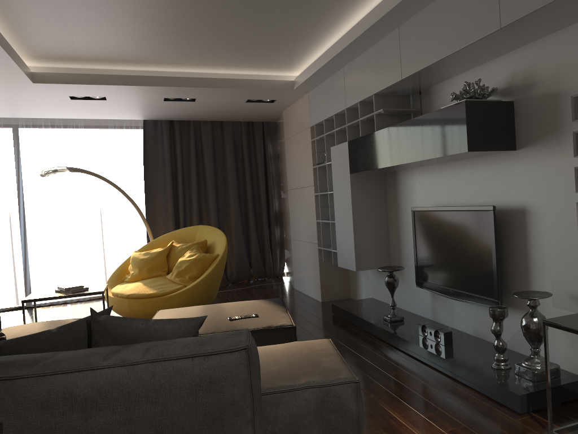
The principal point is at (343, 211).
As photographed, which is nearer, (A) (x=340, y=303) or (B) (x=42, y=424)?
(B) (x=42, y=424)

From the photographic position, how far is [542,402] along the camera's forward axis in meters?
2.70

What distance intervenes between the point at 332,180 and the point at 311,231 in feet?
3.35

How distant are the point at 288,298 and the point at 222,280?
1.78m

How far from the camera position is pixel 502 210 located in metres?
3.40

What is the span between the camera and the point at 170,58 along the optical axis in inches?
191

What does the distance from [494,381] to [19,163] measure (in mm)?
6741

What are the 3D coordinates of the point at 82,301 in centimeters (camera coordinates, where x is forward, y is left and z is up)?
(705, 370, -127)

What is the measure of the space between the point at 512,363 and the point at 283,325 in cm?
150

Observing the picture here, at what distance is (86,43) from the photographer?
4.28 metres

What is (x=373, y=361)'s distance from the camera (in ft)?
12.1

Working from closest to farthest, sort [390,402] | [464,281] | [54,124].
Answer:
[390,402], [464,281], [54,124]

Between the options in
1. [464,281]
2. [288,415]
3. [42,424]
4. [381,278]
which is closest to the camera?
[42,424]

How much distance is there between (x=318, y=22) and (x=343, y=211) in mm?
1852

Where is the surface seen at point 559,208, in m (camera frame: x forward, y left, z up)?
(2.93, -1.27, 0.02)

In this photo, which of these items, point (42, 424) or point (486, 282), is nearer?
point (42, 424)

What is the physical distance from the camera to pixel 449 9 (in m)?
3.17

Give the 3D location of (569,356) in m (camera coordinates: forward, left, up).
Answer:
(2.94, -1.33, -0.86)

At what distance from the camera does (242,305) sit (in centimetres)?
386

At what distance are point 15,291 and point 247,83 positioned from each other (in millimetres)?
4329

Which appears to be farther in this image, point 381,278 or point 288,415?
point 381,278

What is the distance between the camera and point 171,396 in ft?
5.90

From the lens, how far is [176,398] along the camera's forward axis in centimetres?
180
